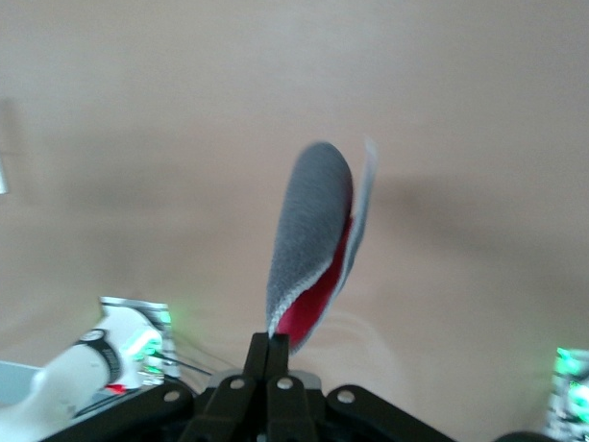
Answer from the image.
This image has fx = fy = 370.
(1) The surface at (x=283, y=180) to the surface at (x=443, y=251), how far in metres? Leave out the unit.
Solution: 0.322
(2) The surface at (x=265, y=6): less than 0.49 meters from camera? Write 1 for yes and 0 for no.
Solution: 0
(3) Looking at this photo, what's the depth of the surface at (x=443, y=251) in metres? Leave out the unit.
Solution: 0.667
